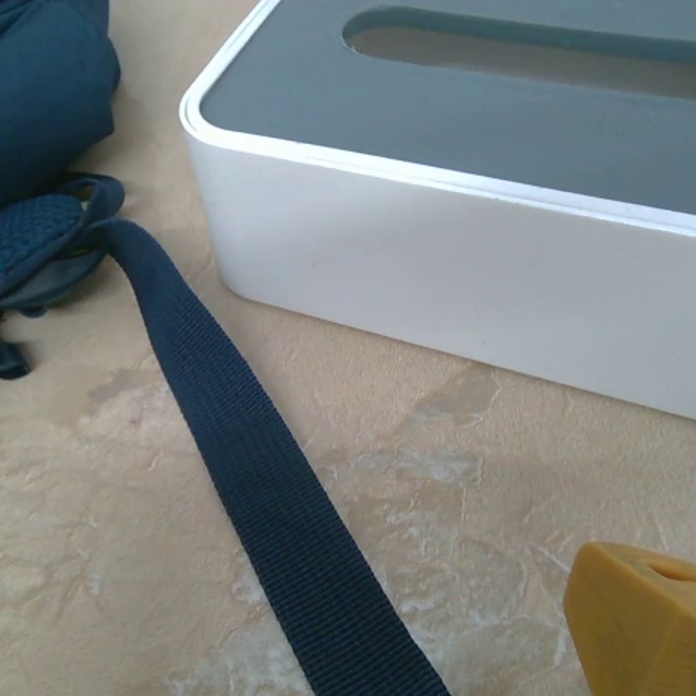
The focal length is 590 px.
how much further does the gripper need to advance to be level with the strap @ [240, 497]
The strap @ [240, 497]: 1.9 in.
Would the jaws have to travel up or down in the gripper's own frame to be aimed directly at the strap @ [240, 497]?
Move down.
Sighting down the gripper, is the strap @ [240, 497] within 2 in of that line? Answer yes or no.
Yes.
